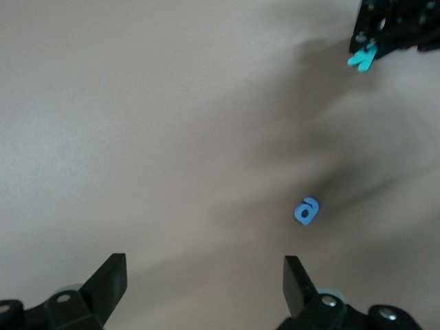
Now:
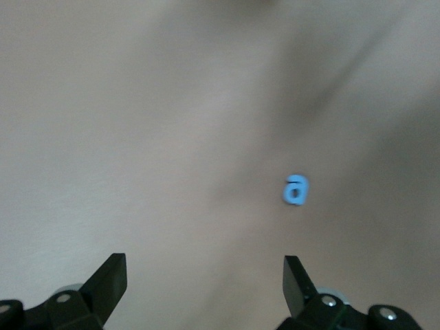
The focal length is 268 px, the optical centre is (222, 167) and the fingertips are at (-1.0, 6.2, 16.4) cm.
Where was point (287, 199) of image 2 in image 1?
[296, 215]
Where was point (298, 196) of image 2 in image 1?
[307, 217]
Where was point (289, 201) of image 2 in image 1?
[298, 219]
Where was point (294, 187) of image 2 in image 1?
[305, 208]
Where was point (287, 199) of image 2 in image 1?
[296, 215]
